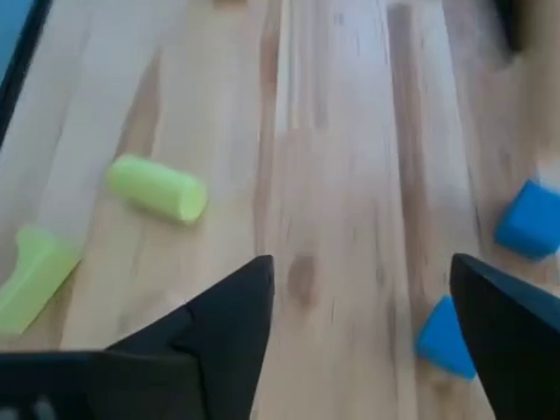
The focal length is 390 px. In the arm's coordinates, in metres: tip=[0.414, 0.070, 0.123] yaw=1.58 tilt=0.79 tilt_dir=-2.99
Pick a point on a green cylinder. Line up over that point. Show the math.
Green cylinder: pixel (159, 188)
Spot straight below the gripper: (380, 328)
Gap right in the image ≈ -0.136 m
Gap up in the image ≈ 0.084 m
Image right, in the arm's axes = (cos(yaw), sin(yaw)) = (cos(1.58), sin(1.58)) = (-0.009, 1.000)
Image up, in the arm's axes = (-sin(yaw), cos(yaw)) = (-1.000, -0.009)
Move = gap right · image right + gap up · image up = -0.136 · (-0.009, 1.000) + 0.084 · (-1.000, -0.009) = (-0.083, -0.137) m
New position = tip + move = (0.414, 0.070) + (-0.083, -0.137) = (0.331, -0.067) m
Length of the move = √((-0.083)² + (-0.137)²) = 0.160 m
Lined up before the move (within 0.02 m)? 0.160 ≥ 0.02, so no
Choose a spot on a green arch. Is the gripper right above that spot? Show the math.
Green arch: pixel (16, 282)
Spot straight below the gripper: (380, 328)
Gap right in the image ≈ -0.216 m
Gap up in the image ≈ 0.025 m
Image right, in the arm's axes = (cos(yaw), sin(yaw)) = (cos(1.58), sin(1.58)) = (-0.009, 1.000)
Image up, in the arm's axes = (-sin(yaw), cos(yaw)) = (-1.000, -0.009)
Move = gap right · image right + gap up · image up = -0.216 · (-0.009, 1.000) + 0.025 · (-1.000, -0.009) = (-0.023, -0.216) m
New position = tip + move = (0.414, 0.070) + (-0.023, -0.216) = (0.391, -0.146) m
Length of the move = √((-0.023)² + (-0.216)²) = 0.217 m
Lined up (within 0.02 m)? 0.217 ≥ 0.02, so no
